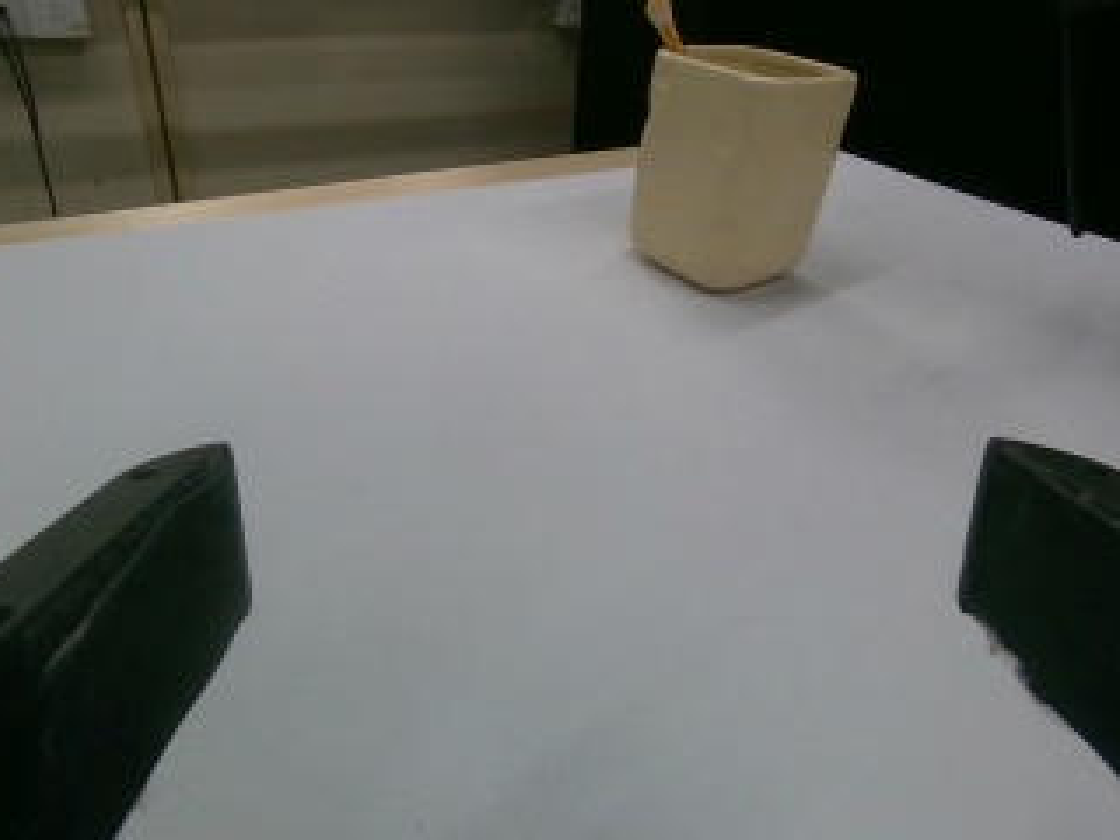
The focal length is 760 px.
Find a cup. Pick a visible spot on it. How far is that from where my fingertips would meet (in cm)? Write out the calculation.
Where the fingertips would meet: at (594, 470), depth ≈ 11.4 cm
Cup: at (747, 106), depth ≈ 35.2 cm
Forward = object depth - fingertip depth = 35.2 - 11.4 = 23.8 cm
Right of the fingertips ≈ 9.2 cm
Down from the fingertips ≈ -15.4 cm
Total distance = √(forward² + right² + down²) = √(23.8² + 9.2² + (-15.4)²) = 29.8 cm
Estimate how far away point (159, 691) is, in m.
0.068
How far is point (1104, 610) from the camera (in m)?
0.074
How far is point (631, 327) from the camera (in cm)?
37.0
